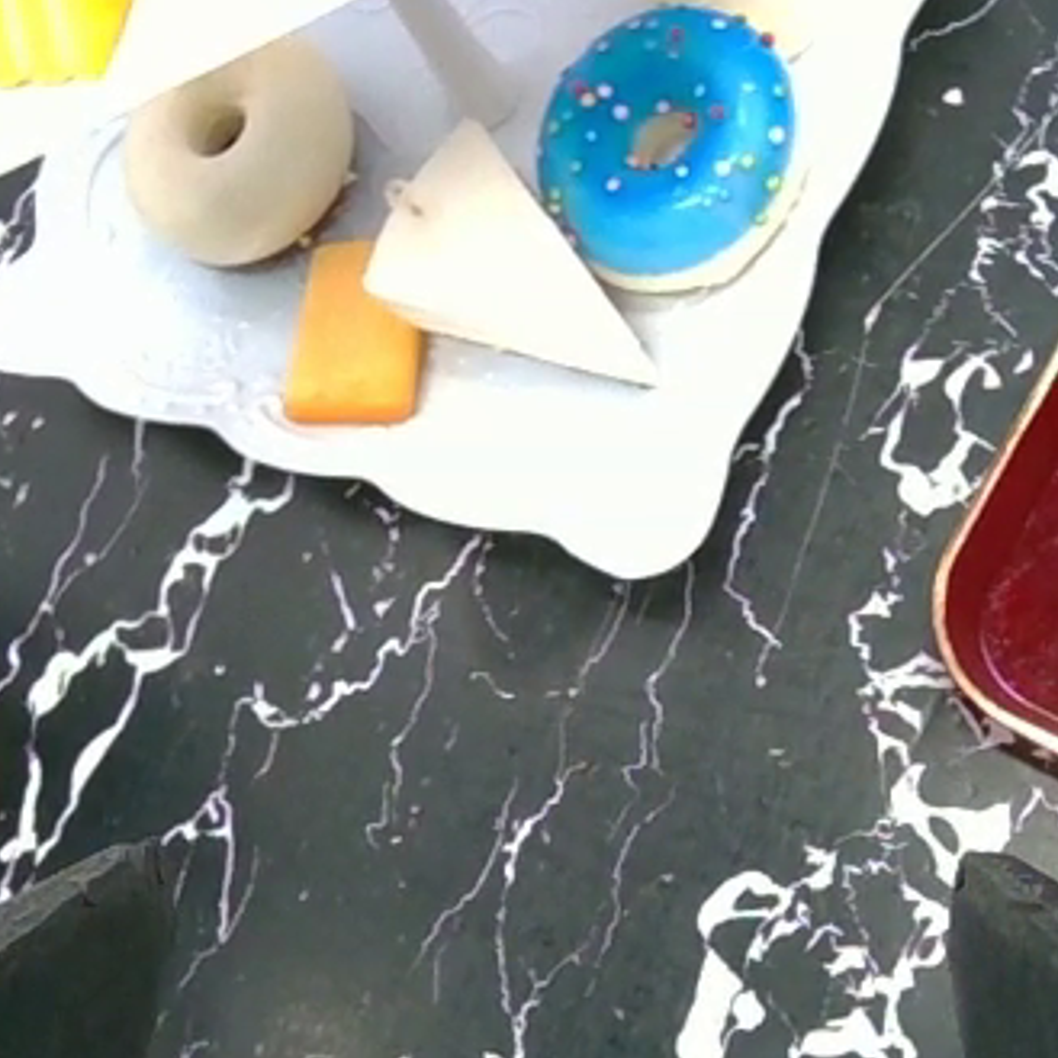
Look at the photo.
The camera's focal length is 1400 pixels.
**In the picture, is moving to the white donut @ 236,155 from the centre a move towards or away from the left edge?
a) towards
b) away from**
a

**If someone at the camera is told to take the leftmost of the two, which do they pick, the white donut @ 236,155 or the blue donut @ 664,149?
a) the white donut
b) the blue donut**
a

